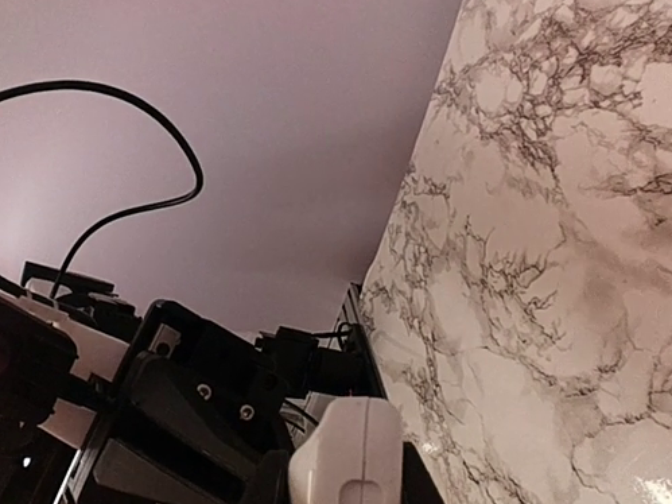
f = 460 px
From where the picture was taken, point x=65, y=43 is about 23.6 in away.
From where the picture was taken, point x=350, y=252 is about 30.8 in away.
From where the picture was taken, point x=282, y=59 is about 25.9 in away.
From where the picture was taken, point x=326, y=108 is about 27.1 in away.
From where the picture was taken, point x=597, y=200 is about 10.4 in away.
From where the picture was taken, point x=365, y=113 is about 27.4 in away.
